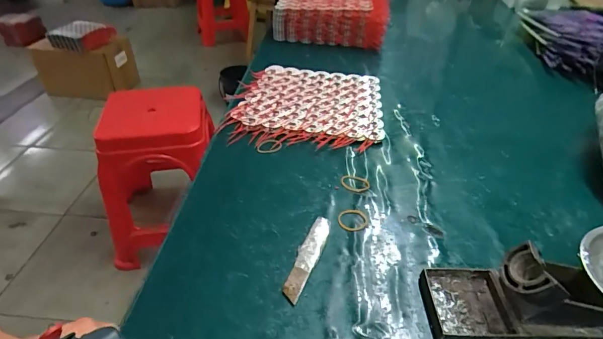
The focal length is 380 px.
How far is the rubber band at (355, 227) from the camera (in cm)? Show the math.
Edges: (337, 220), (368, 220)
True span ≈ 3.5 cm
Span in pixels = 368 − 337 = 31 px
Depth = focal length × true span / span in pixels = 380 × 3.5 / 31 = 42.9 cm
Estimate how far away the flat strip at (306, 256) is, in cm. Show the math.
Edges: (326, 218), (286, 297)
True span ≈ 8.9 cm
Span in pixels = √((326 − 286)² + (297 − 218)²) = 89 px
Depth = focal length × true span / span in pixels = 380 × 8.9 / 89 = 38.0 cm
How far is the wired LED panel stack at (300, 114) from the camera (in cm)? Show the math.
Edges: (216, 131), (384, 131)
True span ≈ 28.1 cm
Span in pixels = 384 − 216 = 168 px
Depth = focal length × true span / span in pixels = 380 × 28.1 / 168 = 63.6 cm
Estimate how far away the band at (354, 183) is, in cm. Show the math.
Edges: (340, 181), (370, 186)
True span ≈ 3.9 cm
Span in pixels = √((370 − 340)² + (186 − 181)²) = 30 px
Depth = focal length × true span / span in pixels = 380 × 3.9 / 30 = 49.4 cm
